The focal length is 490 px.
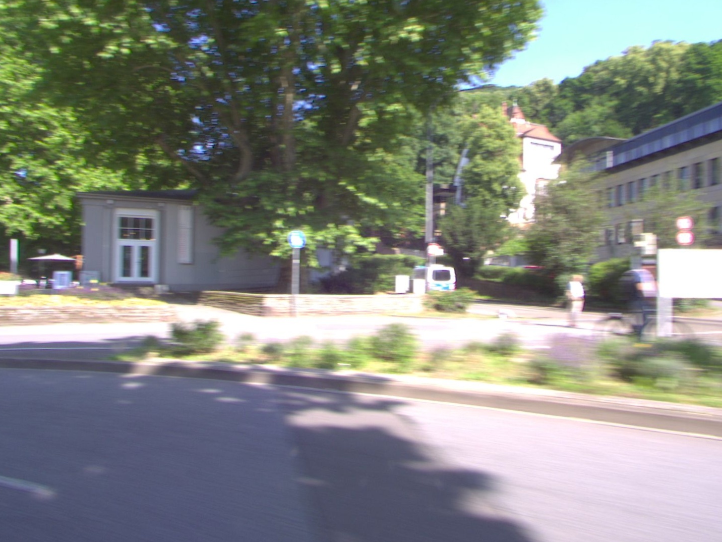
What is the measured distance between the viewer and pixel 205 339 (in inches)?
333

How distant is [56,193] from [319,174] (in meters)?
32.8

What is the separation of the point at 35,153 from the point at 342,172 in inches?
1266

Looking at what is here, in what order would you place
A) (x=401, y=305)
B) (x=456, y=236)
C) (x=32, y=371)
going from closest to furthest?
(x=32, y=371), (x=401, y=305), (x=456, y=236)

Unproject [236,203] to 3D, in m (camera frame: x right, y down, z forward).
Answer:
(-6.65, -3.45, 26.57)

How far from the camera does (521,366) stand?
7717mm

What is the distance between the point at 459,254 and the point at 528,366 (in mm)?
34658

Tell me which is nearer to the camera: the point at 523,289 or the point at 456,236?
the point at 523,289

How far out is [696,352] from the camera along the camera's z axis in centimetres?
721

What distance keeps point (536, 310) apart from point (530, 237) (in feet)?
20.3

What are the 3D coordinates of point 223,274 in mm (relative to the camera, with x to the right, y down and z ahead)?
(-7829, 175, 28367)

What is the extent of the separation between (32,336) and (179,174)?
56.8 feet

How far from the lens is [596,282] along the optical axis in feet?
87.4

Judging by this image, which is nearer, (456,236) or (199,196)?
(199,196)

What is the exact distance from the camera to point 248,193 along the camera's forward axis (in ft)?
71.9

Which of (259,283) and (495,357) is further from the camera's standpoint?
(259,283)

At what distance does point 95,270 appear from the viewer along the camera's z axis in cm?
2553

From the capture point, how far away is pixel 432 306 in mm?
21350

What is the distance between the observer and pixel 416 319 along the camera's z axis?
1810cm

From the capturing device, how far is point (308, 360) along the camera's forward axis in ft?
24.1

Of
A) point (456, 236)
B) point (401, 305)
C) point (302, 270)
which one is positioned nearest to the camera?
point (401, 305)

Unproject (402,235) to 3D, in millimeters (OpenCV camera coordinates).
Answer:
(6678, -5409, 79494)

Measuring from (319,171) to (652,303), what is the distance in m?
14.8
